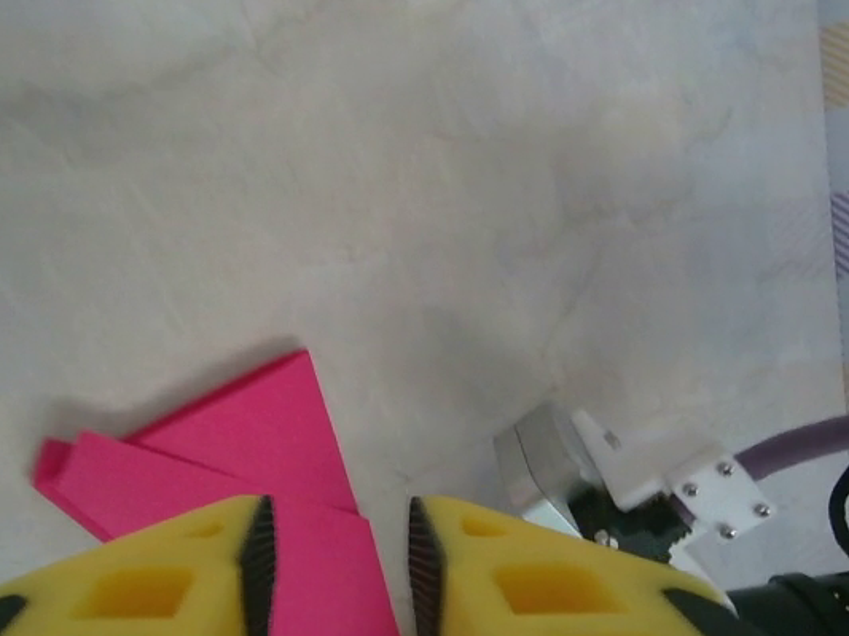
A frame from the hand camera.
- From the camera's perspective on the wrist, up or down to point at the pink paper sheet at 335,624?
Options: down | up
- down
- how far in front of the tool tip is the pink paper sheet at 335,624, along the approach
Options: 99 mm | 155 mm | 63 mm | 40 mm
- 63 mm
